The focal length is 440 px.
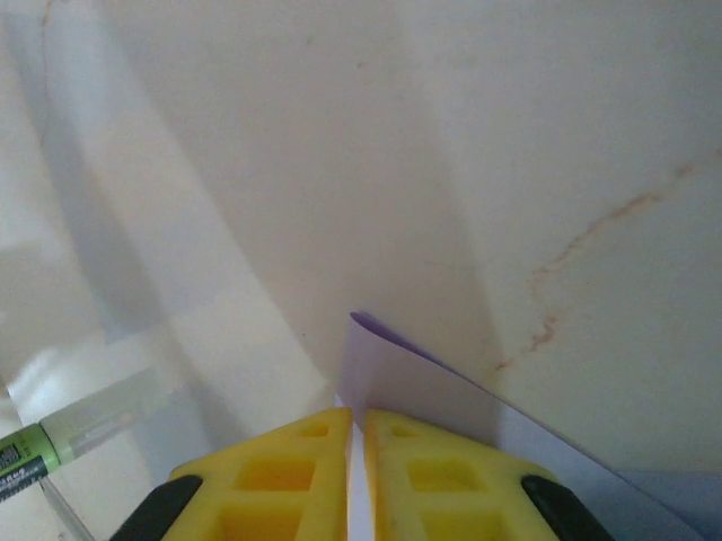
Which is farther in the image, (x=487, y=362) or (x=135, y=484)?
(x=135, y=484)

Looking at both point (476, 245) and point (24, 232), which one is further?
point (24, 232)

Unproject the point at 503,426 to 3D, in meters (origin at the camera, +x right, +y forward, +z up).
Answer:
(0.023, 0.071, -0.025)

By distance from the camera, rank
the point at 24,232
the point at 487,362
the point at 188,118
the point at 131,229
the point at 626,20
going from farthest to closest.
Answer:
the point at 24,232
the point at 131,229
the point at 188,118
the point at 487,362
the point at 626,20

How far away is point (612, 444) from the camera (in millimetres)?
61

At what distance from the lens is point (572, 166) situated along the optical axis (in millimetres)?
52

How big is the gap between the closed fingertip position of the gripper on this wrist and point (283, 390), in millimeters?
27

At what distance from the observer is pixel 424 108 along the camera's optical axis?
62 millimetres

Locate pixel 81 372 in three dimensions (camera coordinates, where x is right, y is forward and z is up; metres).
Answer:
(-0.152, 0.242, -0.056)

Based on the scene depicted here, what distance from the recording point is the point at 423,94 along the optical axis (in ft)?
0.201

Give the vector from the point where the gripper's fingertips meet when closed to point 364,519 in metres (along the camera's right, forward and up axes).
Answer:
(0.000, 0.008, -0.024)

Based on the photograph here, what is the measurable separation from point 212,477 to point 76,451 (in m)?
0.359

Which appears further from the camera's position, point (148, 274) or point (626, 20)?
point (148, 274)

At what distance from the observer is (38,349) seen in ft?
0.997

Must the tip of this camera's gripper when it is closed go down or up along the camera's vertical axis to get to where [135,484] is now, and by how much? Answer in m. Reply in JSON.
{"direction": "down", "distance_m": 0.088}

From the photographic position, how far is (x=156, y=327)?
15.1 centimetres

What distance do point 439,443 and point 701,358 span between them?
4.0cm

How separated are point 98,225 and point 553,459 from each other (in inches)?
6.11

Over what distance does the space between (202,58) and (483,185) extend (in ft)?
0.211

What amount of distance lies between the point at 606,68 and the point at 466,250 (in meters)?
0.028

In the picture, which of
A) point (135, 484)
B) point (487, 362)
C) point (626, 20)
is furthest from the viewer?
point (135, 484)

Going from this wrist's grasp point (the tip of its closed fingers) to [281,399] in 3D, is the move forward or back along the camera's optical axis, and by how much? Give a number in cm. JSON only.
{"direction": "forward", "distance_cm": 1.9}

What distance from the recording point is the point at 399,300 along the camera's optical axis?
77 millimetres

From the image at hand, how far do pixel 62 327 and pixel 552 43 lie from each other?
0.266 metres

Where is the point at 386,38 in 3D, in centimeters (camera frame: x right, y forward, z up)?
(0.4, 6.2, 3.3)

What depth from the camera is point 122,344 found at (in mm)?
180

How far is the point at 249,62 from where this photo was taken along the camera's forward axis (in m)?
0.080
